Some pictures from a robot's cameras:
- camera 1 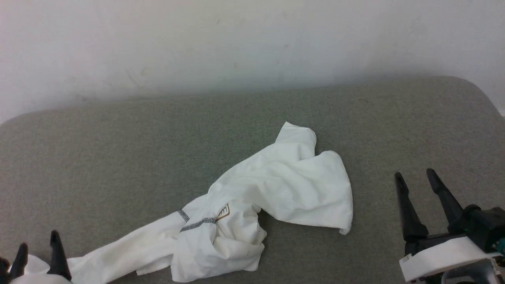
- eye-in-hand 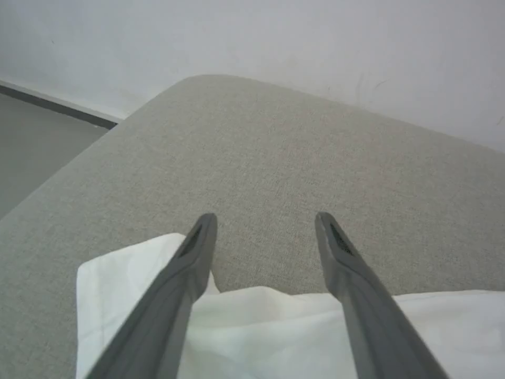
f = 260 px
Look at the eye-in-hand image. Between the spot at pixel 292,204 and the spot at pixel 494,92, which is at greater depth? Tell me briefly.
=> Farther: the spot at pixel 494,92
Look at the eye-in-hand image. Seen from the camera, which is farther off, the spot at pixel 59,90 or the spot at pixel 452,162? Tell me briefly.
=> the spot at pixel 59,90
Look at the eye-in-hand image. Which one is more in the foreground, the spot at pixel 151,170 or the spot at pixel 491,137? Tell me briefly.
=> The spot at pixel 151,170 sits closer.
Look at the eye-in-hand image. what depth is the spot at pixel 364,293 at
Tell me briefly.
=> Depth: 6.6 cm.
